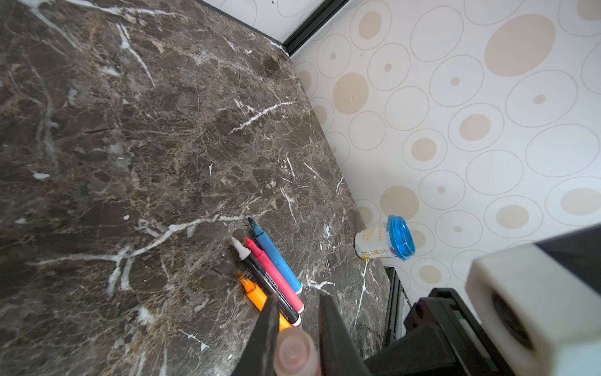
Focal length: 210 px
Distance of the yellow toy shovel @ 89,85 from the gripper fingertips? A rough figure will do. yellow toy shovel not visible
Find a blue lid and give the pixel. 401,239
